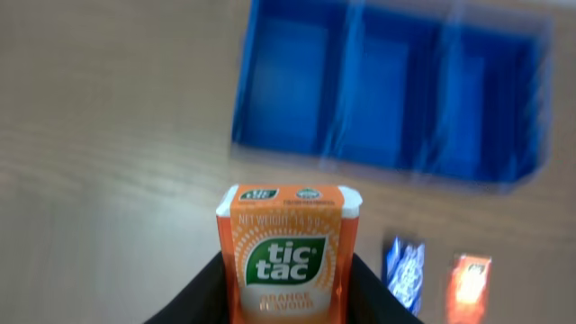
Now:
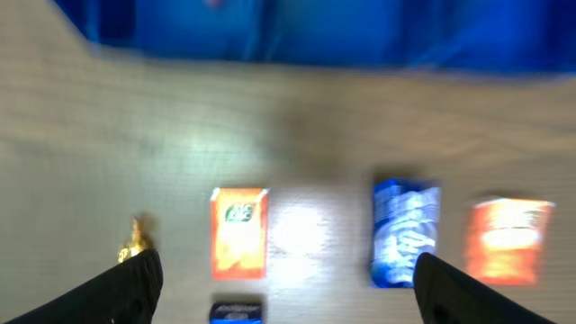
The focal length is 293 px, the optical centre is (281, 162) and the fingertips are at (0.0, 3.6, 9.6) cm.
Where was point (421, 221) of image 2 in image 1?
[415, 267]
